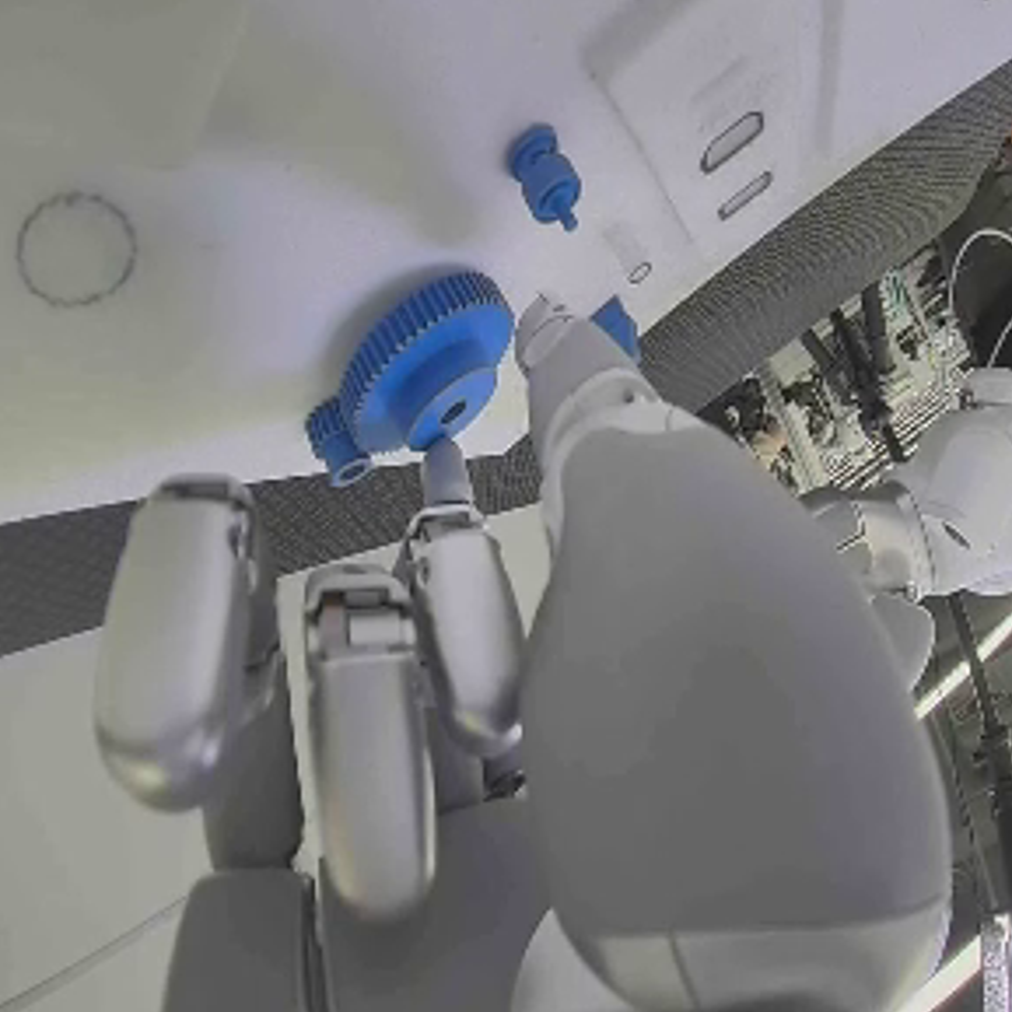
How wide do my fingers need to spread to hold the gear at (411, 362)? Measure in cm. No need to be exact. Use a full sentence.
For the gear at (411, 362), the width is 4 cm.
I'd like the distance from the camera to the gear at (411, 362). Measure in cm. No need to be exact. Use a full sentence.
In camera coordinates, the gear at (411, 362) has a depth of 14 cm.
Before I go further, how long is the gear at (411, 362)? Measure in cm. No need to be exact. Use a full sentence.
The longest measurement of the gear at (411, 362) is around 6 cm.
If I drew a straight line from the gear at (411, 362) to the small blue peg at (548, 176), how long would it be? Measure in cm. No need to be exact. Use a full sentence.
The gear at (411, 362) and the small blue peg at (548, 176) are 6 cm apart.
